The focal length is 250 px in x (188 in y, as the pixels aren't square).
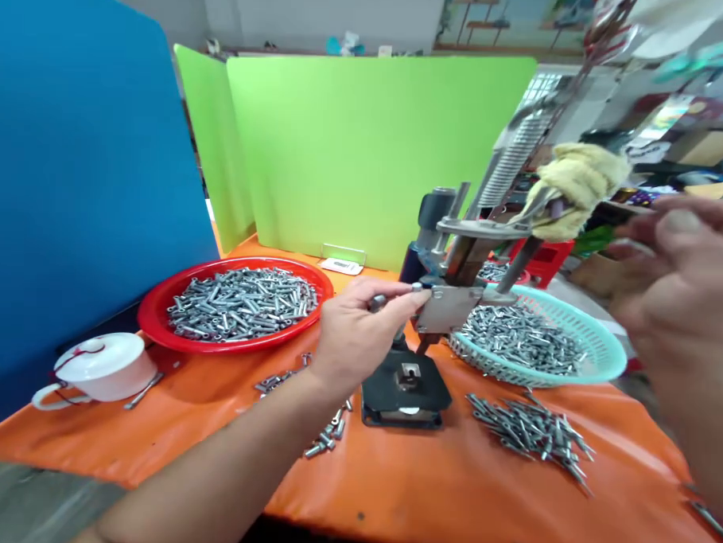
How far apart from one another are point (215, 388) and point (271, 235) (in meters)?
0.59

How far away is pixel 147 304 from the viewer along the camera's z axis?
40.5 centimetres

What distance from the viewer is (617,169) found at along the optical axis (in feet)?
0.63

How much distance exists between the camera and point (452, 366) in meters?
0.48

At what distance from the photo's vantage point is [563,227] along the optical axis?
21.9 cm

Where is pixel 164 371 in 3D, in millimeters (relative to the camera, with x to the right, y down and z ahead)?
(-335, 224, 402)

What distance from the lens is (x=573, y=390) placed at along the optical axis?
0.46 meters

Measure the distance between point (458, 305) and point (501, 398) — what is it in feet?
1.01

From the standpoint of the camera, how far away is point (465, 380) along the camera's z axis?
454 mm

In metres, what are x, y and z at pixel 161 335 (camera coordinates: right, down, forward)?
(-0.313, 0.131, 0.367)

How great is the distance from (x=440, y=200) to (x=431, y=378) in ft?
1.18

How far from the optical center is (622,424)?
0.42 meters

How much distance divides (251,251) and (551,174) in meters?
0.80

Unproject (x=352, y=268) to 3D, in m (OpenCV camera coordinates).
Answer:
(-0.030, -0.011, 0.758)

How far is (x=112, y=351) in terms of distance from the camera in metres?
0.32

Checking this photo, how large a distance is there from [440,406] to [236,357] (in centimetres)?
35.1

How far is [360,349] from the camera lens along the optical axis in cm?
18.5

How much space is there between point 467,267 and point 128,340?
461 mm
